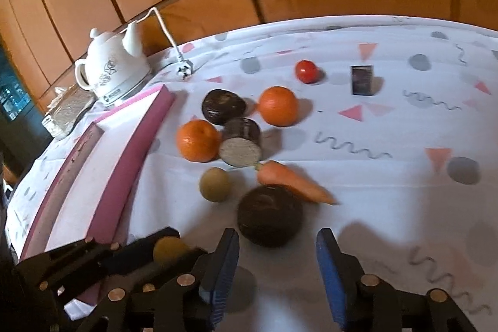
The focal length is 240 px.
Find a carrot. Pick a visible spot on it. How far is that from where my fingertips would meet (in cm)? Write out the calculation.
Where the fingertips would meet: pixel (278, 236), depth ≈ 12.9 cm
Carrot: pixel (270, 173), depth ≈ 16.8 cm
Forward = object depth − fingertip depth = 16.8 − 12.9 = 3.9 cm
Right of the fingertips ≈ -0.5 cm
Down from the fingertips ≈ -3.4 cm
Total distance = √(forward² + right² + down²) = √(3.9² + (-0.5)² + (-3.4)²) = 5.2 cm
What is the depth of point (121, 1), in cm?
40.9
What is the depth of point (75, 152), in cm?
29.6
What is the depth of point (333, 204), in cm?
16.0
